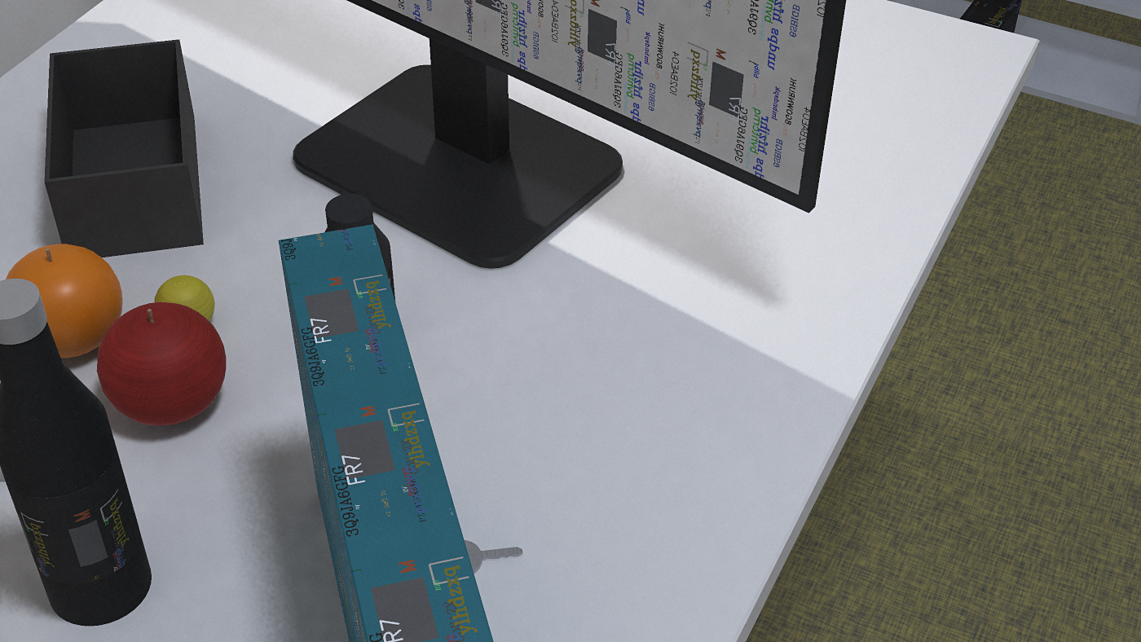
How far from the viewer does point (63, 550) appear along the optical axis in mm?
865

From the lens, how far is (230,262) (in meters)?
1.146

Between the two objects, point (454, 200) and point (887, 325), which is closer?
point (887, 325)

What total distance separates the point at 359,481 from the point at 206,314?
0.390 m

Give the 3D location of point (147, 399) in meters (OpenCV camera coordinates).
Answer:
(-0.264, 0.049, 0.983)

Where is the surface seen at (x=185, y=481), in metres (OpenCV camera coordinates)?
(-0.243, 0.102, 0.994)

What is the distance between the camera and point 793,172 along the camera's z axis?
3.303 feet

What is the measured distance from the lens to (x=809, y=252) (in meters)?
1.159

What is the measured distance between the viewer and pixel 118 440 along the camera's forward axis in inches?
40.12

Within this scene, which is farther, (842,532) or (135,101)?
(842,532)

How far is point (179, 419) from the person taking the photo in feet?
3.301

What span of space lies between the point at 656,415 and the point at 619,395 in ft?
0.099

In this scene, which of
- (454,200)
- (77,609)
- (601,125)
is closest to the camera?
(77,609)

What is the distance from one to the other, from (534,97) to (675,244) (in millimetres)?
213

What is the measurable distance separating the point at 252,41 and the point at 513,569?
0.612m

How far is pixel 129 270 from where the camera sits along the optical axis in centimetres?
113.9

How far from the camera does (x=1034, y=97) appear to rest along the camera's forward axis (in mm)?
2706
